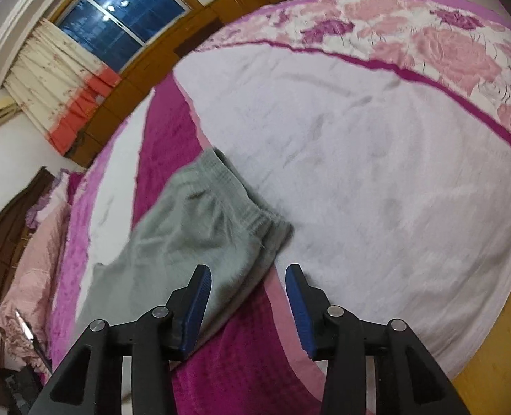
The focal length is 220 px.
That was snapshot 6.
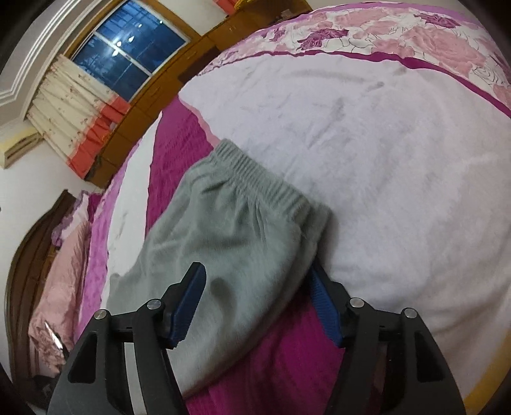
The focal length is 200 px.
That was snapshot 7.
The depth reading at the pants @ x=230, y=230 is 5.4 inches.
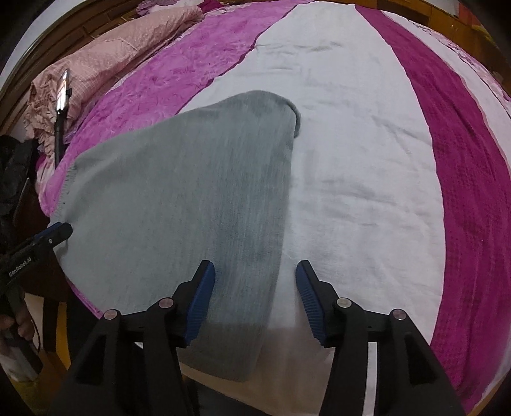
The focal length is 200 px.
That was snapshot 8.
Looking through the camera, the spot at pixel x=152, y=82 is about 11.8 inches away.
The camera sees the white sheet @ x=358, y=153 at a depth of 5.2 inches.
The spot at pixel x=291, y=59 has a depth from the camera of 8.9 inches.
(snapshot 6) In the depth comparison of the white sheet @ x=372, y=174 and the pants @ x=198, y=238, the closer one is the white sheet.
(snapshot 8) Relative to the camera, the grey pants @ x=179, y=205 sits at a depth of 5.3 inches.
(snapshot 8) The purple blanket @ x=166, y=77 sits 11.6 inches from the camera.
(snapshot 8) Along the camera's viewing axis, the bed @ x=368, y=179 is 4.7 inches out.
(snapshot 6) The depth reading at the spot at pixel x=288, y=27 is 13.8 inches.
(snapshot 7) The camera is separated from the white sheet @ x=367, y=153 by 4.2 inches.
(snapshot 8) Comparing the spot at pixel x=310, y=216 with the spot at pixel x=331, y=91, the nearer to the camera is the spot at pixel x=310, y=216.
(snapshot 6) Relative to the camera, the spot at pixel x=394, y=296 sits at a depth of 3.5 inches.
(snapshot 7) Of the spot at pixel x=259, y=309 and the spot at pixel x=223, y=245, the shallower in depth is the spot at pixel x=259, y=309.
